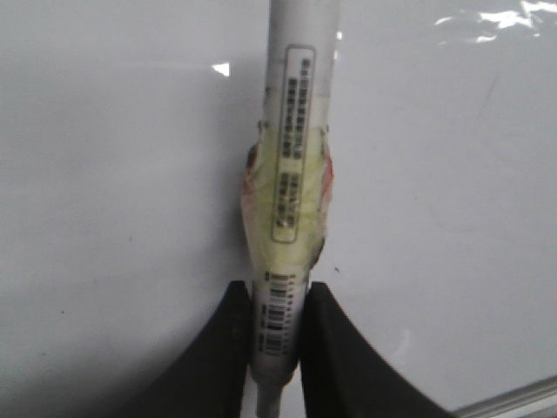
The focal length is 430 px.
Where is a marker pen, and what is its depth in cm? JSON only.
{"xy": [290, 174], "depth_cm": 8.7}
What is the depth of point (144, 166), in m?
0.13
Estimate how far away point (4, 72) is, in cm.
11.4
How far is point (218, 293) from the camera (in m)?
0.14
